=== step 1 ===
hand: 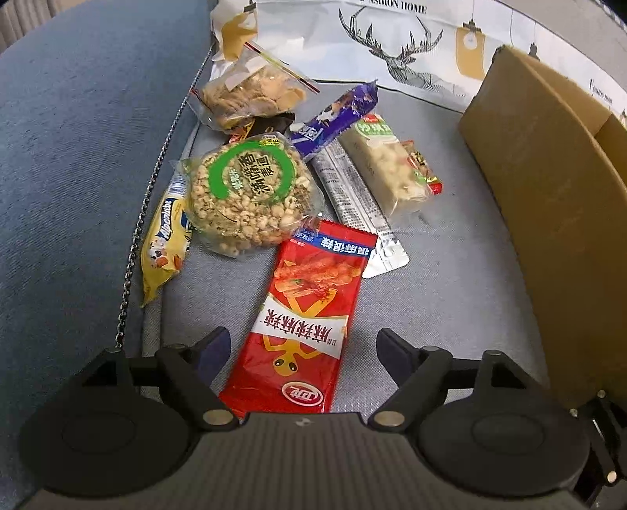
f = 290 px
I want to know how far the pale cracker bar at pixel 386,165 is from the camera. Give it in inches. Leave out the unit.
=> 8.5
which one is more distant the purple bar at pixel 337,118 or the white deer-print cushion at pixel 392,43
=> white deer-print cushion
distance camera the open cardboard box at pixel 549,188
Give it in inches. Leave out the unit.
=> 6.8
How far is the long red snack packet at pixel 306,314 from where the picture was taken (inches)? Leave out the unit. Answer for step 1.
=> 6.8
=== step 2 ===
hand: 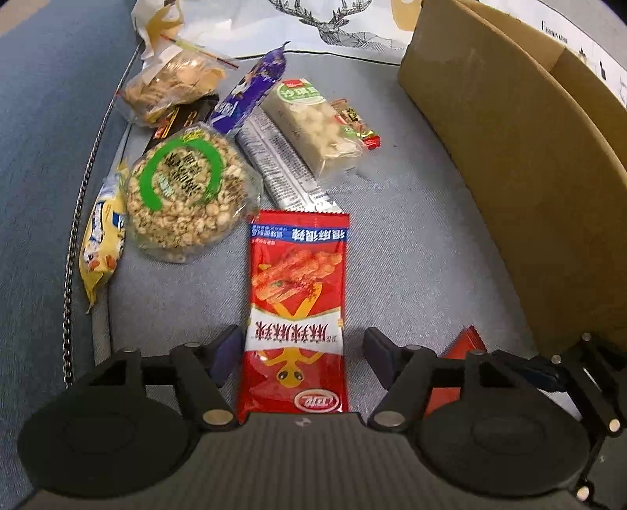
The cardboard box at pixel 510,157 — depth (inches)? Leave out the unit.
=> 6.6
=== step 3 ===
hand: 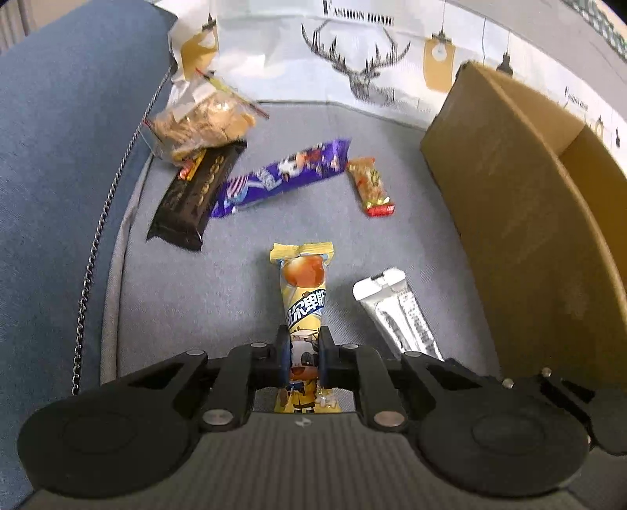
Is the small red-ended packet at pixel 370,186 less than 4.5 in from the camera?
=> no
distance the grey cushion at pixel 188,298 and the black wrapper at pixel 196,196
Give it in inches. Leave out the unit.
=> 3.2
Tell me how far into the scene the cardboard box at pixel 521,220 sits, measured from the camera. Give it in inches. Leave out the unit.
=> 7.0
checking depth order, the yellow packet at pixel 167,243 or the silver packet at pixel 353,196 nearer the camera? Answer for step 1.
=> yellow packet
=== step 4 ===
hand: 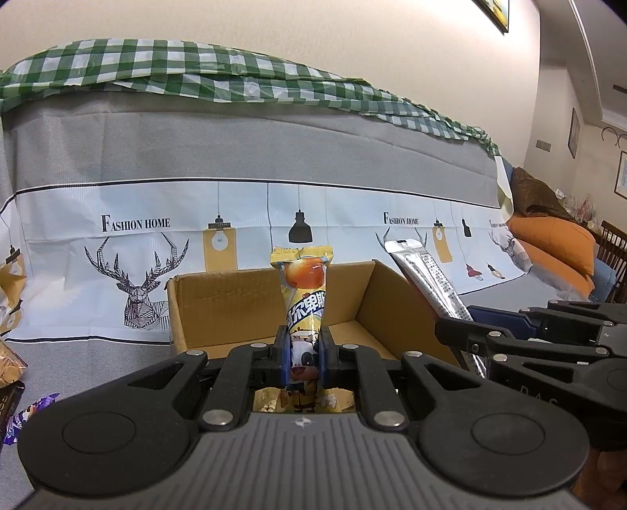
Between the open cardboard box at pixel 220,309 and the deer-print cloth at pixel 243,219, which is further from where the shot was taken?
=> deer-print cloth
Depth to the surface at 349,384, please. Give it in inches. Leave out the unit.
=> 3.9
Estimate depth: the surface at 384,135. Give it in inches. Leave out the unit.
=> 26.8
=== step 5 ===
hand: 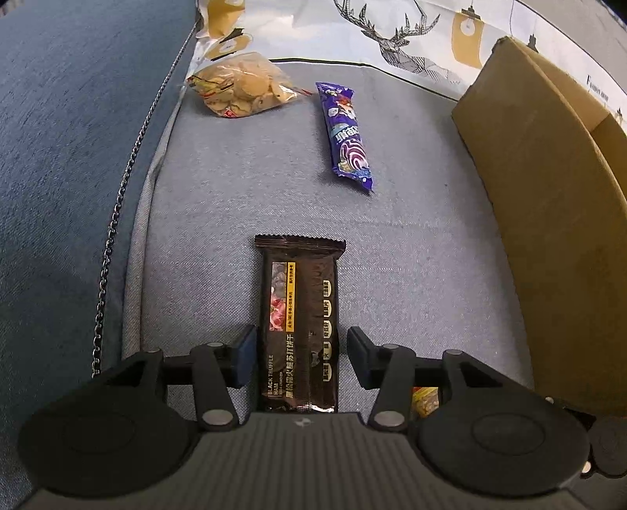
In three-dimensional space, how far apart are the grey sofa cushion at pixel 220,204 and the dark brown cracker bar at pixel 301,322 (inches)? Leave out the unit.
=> 4.1
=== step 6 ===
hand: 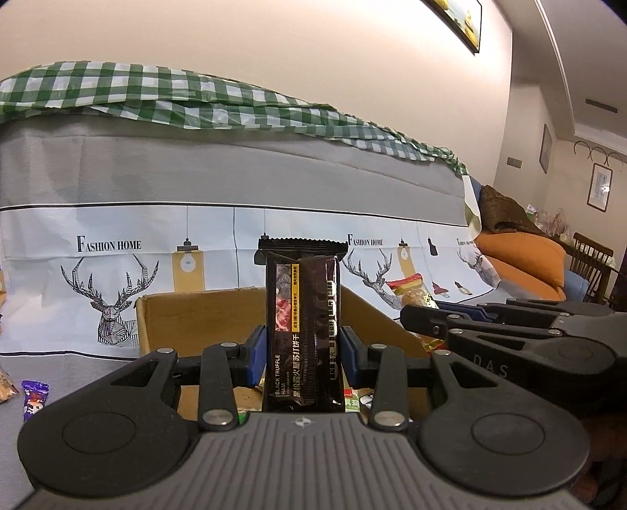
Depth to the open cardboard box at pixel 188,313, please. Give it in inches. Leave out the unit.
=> 12.5
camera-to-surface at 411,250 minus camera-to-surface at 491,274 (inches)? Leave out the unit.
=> -5.5
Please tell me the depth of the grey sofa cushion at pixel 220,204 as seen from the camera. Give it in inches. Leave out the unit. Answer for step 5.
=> 8.0
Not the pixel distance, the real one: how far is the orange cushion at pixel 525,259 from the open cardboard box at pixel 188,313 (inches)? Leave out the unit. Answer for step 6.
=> 51.3
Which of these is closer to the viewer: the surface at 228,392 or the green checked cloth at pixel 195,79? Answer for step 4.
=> surface at 228,392
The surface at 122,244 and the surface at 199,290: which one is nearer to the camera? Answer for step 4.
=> surface at 199,290
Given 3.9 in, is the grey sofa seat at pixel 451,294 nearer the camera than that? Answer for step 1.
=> no
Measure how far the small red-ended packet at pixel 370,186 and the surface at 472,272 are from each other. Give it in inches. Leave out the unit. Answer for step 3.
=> 4.9
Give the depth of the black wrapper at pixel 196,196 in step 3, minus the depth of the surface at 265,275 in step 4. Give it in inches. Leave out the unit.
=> -4.2
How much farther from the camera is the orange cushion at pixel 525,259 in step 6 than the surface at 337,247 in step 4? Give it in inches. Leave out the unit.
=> 14.4
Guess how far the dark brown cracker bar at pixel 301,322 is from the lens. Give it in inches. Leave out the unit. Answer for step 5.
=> 6.5
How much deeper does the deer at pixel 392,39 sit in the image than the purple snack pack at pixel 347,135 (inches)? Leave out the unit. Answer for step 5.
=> 5.2
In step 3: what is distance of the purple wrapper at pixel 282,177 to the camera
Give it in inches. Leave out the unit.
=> 8.0
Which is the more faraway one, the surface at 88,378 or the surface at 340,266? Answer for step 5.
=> surface at 340,266
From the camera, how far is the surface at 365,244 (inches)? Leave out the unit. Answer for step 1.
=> 7.9
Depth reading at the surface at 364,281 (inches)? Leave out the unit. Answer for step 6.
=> 29.4
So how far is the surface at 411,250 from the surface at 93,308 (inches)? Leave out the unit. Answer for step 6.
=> 33.9
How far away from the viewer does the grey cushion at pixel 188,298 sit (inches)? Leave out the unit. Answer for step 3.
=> 7.7
